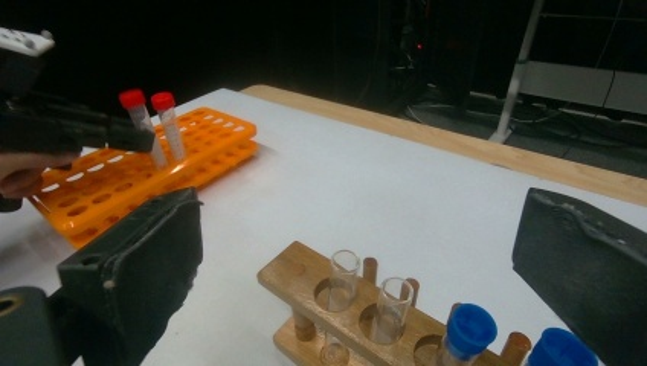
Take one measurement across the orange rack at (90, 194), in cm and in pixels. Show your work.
True size ≈ 23.6 cm
Opposite edges: (46, 217), (240, 121)
Size in the image = √((240 - 46)² + (217 - 121)²) = 216 px
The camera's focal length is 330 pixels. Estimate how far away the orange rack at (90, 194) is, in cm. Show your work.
Depth = focal length × true size / size in the image = 330 × 23.6 / 216 = 36.1 cm
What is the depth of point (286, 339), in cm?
23.5
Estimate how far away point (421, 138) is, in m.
0.526
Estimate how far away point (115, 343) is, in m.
0.059
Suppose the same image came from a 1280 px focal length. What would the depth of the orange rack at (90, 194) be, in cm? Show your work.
Depth = focal length × true size / size in the image = 1280 × 23.6 / 216 = 139.9 cm
